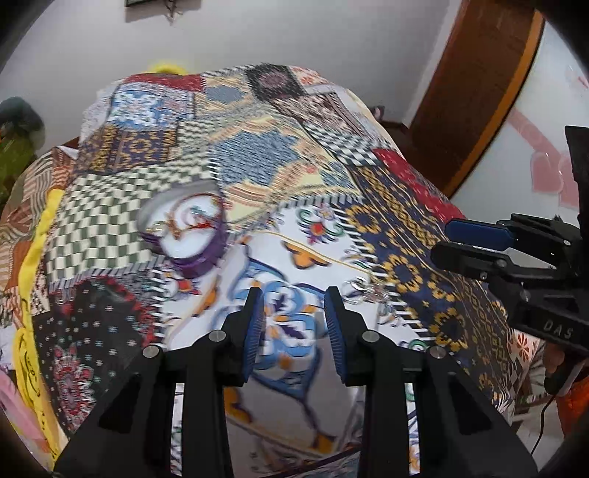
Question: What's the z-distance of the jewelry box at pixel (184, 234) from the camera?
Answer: The jewelry box at pixel (184, 234) has a depth from the camera of 19.7 centimetres.

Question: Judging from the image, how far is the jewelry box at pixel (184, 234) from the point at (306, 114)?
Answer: The actual distance between the jewelry box at pixel (184, 234) and the point at (306, 114) is close to 39.0 centimetres.

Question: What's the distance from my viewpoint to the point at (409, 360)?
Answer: Relative to the camera, the point at (409, 360) sits at a depth of 6.5 centimetres.

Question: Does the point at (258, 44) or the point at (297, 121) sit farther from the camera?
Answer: Between the point at (258, 44) and the point at (297, 121), the object deeper in the scene is the point at (258, 44).

